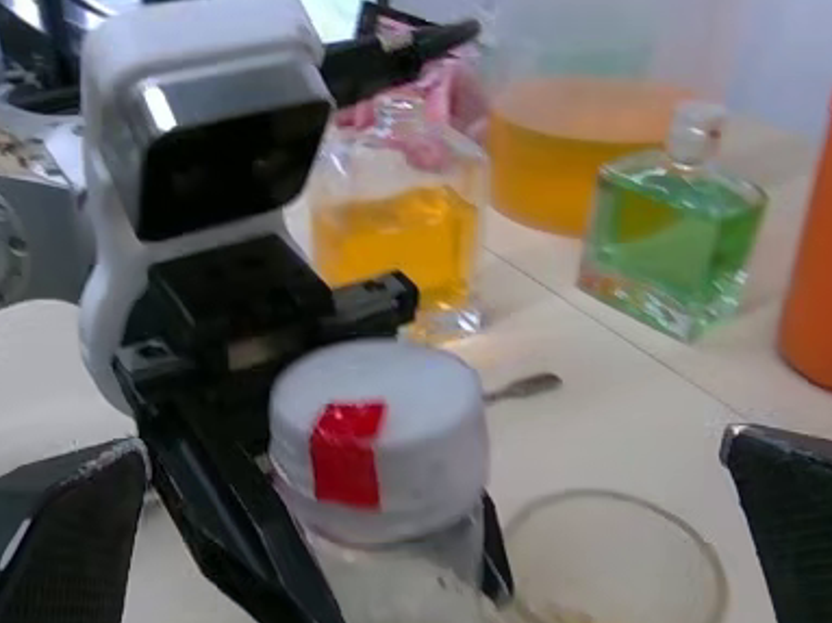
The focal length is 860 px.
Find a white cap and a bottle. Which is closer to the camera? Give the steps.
White cap: at (379, 420), depth ~ 15.0 cm
Bottle: at (676, 224), depth ~ 49.4 cm
Comparison: 15.0 < 49.4
Closer to the camera: white cap
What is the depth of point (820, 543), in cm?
8.2
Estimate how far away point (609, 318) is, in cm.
54.3
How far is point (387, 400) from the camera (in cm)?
15.6
